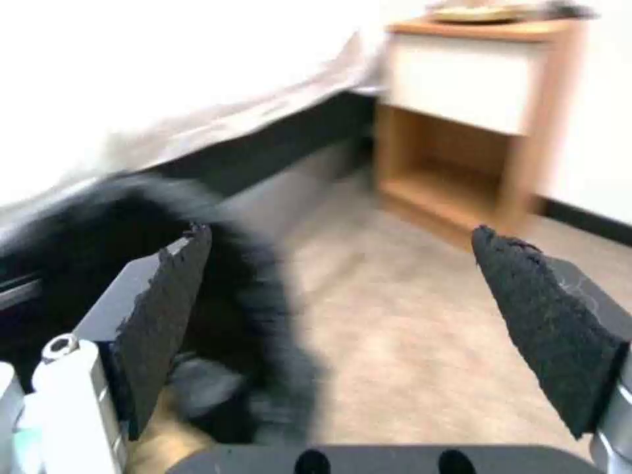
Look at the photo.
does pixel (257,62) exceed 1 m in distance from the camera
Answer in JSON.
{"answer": false}
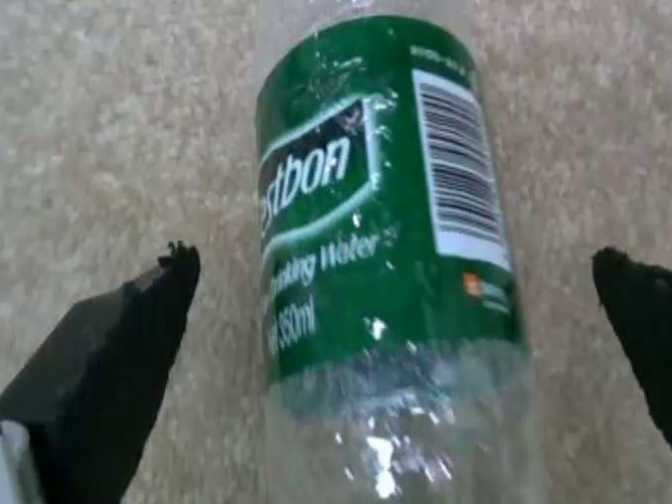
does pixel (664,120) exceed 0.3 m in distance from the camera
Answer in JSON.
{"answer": false}
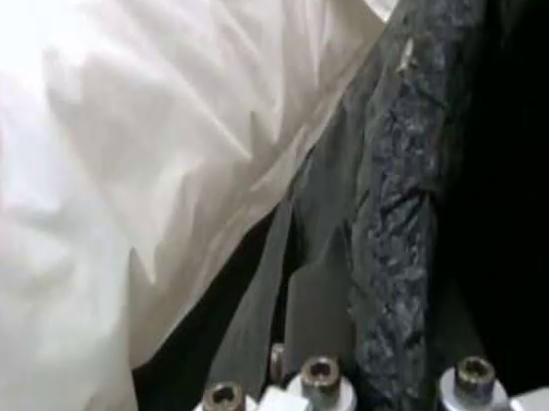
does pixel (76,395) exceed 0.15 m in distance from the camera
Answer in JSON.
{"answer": true}
